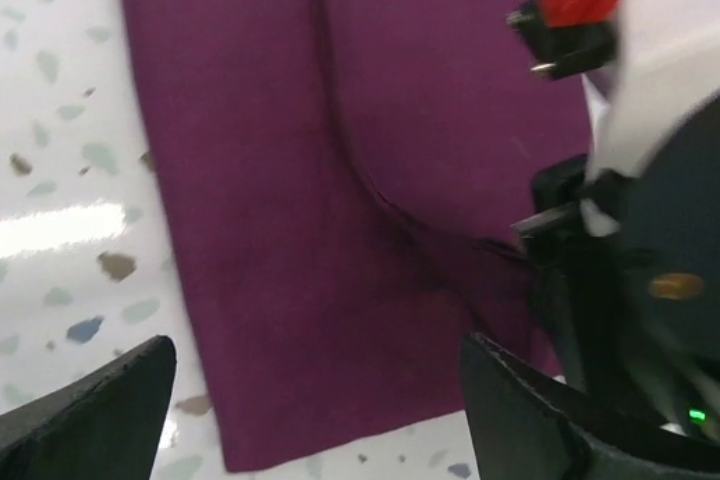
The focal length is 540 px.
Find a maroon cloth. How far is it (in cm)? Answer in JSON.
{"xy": [330, 302], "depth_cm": 29.5}
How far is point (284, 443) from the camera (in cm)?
29.1
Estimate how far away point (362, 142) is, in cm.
29.2
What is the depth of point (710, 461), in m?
0.07
